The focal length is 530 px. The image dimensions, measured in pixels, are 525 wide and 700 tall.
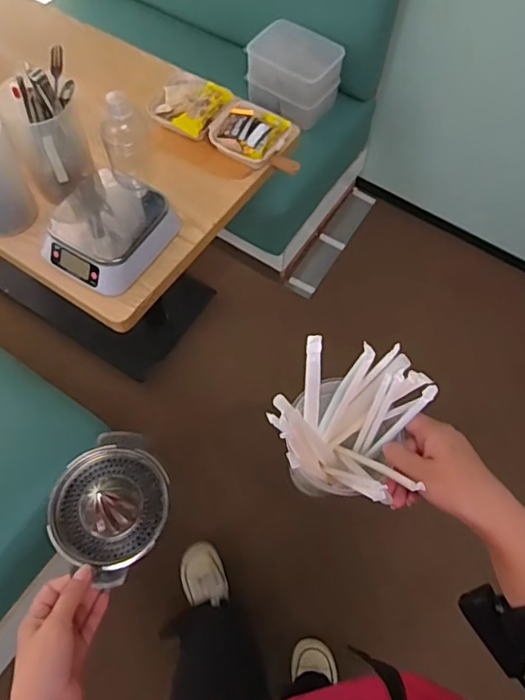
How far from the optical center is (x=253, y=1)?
1.736 metres

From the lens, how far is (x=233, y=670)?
131.6 centimetres

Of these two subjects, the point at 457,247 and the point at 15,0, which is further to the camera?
the point at 457,247

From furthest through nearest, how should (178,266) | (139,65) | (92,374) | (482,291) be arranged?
(482,291) → (92,374) → (139,65) → (178,266)

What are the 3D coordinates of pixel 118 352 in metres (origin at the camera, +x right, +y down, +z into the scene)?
(-0.446, 0.007, 1.640)

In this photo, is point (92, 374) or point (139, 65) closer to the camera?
point (139, 65)

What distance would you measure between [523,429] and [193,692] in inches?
59.24

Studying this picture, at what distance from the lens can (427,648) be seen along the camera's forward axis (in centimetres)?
132.4

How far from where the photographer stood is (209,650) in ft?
4.376

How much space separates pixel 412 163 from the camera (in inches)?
80.40

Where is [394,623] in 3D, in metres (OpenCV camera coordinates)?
(0.338, 0.699, 1.355)

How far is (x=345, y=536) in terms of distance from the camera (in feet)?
4.705

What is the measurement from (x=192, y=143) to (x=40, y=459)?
761 millimetres

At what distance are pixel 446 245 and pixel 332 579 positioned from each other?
112.7 centimetres

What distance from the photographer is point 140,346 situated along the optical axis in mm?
1623

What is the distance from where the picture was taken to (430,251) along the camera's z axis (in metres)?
1.782

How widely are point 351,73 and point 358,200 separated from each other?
515mm

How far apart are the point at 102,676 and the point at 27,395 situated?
686 millimetres

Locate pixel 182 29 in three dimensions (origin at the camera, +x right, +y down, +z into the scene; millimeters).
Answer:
(-283, -1136, 1879)

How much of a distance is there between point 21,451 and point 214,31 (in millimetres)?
1546

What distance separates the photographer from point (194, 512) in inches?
58.89

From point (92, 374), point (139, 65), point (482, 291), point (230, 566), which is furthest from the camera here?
point (482, 291)
